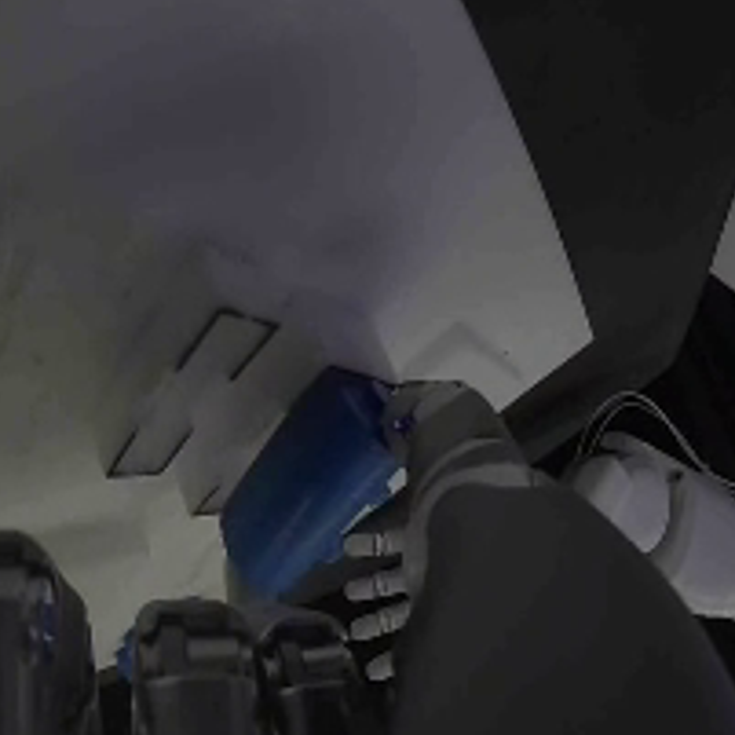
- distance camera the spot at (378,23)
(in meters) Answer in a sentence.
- The z-distance from the camera to the spot at (378,23) is 0.085 meters.
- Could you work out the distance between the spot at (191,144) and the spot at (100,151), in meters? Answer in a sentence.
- The 3D distance between the spot at (191,144) and the spot at (100,151) comes to 0.016 meters.
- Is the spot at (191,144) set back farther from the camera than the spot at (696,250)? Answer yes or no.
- no
